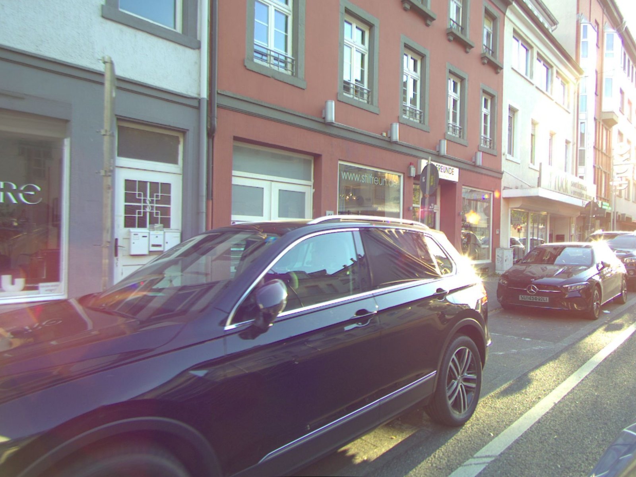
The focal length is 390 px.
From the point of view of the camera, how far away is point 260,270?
3.67 m

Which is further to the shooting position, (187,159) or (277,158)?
(277,158)

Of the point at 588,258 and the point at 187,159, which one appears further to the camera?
the point at 588,258

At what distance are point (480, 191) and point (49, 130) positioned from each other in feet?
47.0

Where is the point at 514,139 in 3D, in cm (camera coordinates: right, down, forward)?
(791, -385, 1588)

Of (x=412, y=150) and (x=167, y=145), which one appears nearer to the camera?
(x=167, y=145)

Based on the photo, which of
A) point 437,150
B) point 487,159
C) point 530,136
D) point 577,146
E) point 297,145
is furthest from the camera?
point 577,146

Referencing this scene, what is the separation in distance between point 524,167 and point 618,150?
17809 millimetres

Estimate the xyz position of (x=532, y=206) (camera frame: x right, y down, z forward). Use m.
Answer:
(8.65, -1.24, 15.85)

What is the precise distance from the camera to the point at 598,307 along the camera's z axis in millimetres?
7588

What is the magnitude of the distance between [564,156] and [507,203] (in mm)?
7410

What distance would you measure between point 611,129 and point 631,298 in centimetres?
2191

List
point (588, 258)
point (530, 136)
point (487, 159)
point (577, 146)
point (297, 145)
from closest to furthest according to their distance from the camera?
point (297, 145), point (588, 258), point (487, 159), point (530, 136), point (577, 146)

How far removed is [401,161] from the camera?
1032 centimetres

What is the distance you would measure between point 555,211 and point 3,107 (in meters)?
20.2

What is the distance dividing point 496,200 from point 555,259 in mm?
5110

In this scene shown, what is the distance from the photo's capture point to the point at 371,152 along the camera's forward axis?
9.47m

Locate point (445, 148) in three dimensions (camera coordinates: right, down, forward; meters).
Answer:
(3.67, -2.49, 11.34)

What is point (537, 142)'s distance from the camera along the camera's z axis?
17586 millimetres

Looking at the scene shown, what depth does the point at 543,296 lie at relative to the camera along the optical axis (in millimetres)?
7559

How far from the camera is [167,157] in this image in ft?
20.8

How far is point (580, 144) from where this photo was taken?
21311 millimetres

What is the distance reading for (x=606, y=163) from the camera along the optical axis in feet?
83.1
